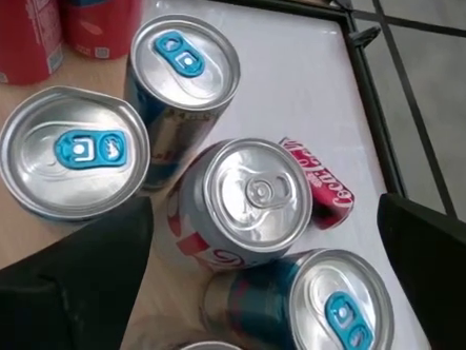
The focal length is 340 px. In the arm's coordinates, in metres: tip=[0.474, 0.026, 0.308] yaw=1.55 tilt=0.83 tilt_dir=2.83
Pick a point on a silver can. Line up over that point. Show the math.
Silver can: at (231, 217)
Where the gripper would land: (226, 241)
Gap right in the image ≈ 0.002 m
Gap up in the image ≈ 0.010 m
Image right, in the arm's axes = (cos(yaw), sin(yaw)) = (cos(1.55), sin(1.55)) = (0.021, 1.000)
Image up, in the arm's axes = (-sin(yaw), cos(yaw)) = (-1.000, 0.021)
Move = gap right · image right + gap up · image up = 0.002 · (0.021, 1.000) + 0.010 · (-1.000, 0.021) = (-0.010, 0.002) m
Target = tip + move = (0.474, 0.026) + (-0.010, 0.002) = (0.464, 0.028) m
Distance to move = √((-0.010)² + 0.002²) = 0.010 m
Lined up before the move (within 0.02 m)? 0.010 < 0.02, so yes
